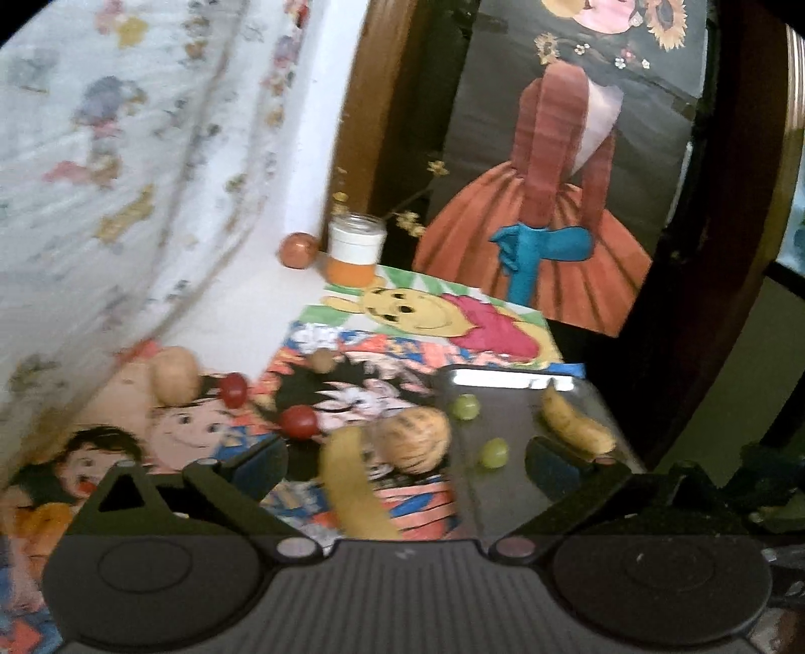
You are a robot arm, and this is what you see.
Can you work out the 3D position of the reddish apple relative to the camera? Please use x right, y down, z forward and give the numbers in centimeters.

(-17.7, -16.5, 58.9)

Using a camera-centered coordinate system with x right, y down, z forward, where is the white-and-orange jar, in centimeters?

(-7.8, -14.9, 55.4)

Report the vector from the camera to the banana as three numbers in centimeters, with axes x right, y down, z forward.

(17.1, 8.0, 34.8)

